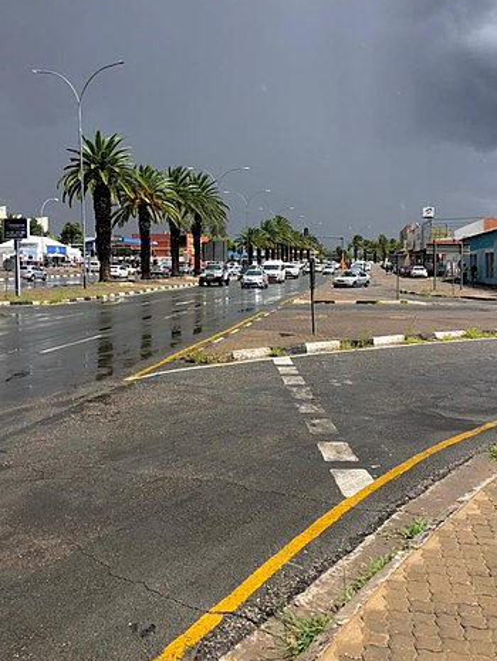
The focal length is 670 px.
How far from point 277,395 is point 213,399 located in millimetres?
956

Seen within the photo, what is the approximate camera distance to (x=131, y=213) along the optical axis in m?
55.1

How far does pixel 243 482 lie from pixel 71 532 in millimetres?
1582

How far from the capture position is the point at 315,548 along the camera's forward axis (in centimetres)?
449

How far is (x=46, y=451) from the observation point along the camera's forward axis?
6.66m

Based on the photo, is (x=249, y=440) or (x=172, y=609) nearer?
(x=172, y=609)

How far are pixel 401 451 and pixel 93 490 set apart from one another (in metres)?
3.08

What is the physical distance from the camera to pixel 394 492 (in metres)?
5.59

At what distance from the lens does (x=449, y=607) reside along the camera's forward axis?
3.45 meters

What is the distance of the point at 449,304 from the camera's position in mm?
30971

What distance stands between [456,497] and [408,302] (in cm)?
2712

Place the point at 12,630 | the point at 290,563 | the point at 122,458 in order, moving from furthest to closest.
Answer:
the point at 122,458 > the point at 290,563 > the point at 12,630

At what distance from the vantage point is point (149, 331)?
1844 centimetres

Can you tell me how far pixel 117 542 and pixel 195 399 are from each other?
4752mm

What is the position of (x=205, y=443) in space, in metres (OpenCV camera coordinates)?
(-0.45, 1.16, 7.01)

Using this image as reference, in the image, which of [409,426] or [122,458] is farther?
[409,426]

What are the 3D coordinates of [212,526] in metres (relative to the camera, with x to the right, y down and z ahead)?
(-0.25, 1.38, 4.82)

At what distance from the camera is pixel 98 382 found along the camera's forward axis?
10599mm

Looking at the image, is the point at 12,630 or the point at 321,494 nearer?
the point at 12,630

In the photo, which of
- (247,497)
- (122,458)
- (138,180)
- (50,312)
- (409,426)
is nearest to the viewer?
(247,497)

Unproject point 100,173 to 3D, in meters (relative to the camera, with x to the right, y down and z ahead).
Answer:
(-10.13, -10.71, 45.48)

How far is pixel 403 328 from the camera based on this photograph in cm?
1890

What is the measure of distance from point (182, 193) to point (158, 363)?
53.9 meters
